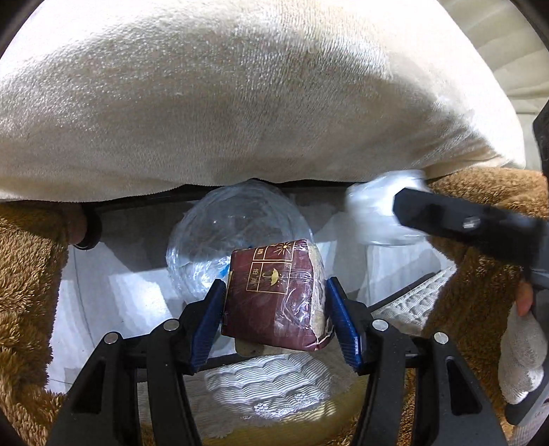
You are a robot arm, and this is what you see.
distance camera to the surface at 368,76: 8 cm
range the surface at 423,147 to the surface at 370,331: 17 cm
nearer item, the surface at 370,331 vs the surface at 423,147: the surface at 370,331
